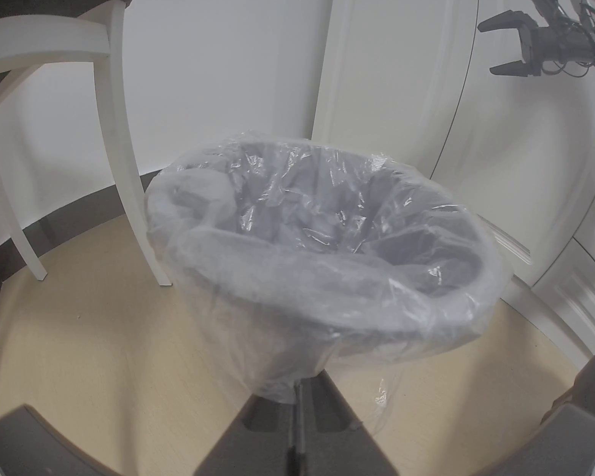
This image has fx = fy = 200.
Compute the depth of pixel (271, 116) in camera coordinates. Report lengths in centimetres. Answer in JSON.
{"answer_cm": 69.3}
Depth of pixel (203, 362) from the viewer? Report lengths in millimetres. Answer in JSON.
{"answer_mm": 218}
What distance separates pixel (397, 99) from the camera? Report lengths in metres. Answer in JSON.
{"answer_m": 0.407}
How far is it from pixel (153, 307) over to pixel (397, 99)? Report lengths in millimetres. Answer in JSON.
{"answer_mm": 687}
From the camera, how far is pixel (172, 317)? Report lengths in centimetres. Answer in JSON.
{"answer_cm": 26.1}
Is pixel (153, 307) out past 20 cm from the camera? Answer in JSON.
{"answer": true}
